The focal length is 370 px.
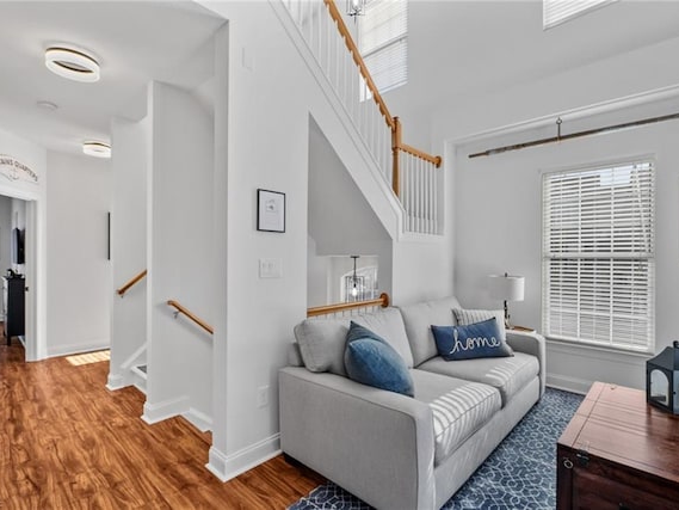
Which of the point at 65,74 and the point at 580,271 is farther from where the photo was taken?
the point at 580,271

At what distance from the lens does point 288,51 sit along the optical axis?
251cm

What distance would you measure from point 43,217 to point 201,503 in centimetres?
425

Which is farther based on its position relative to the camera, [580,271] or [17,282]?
[17,282]

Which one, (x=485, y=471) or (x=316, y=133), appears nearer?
(x=485, y=471)

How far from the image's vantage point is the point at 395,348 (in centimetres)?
267

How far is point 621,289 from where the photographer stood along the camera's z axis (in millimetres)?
3318

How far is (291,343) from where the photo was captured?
8.03 feet

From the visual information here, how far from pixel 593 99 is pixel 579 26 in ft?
2.16

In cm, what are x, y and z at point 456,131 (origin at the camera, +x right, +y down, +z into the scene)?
(132, -138, 411)

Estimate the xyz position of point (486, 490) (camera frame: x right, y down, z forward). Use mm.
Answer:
(824, 1318, 2046)

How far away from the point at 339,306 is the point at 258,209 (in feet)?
3.55

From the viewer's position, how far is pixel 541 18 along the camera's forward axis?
135 inches

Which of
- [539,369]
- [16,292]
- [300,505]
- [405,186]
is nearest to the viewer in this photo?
[300,505]

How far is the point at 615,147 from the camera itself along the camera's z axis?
10.9ft

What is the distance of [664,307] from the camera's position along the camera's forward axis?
3.10 meters

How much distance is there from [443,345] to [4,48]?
12.2ft

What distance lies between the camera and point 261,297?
2.32m

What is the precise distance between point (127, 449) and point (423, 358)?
219 cm

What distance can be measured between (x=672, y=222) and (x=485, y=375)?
218cm

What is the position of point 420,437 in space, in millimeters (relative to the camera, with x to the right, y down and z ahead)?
(364, 818, 1637)

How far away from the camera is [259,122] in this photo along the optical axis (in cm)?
232

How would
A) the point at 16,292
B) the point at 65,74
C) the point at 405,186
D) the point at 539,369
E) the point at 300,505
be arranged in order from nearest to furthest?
the point at 300,505 → the point at 65,74 → the point at 539,369 → the point at 405,186 → the point at 16,292
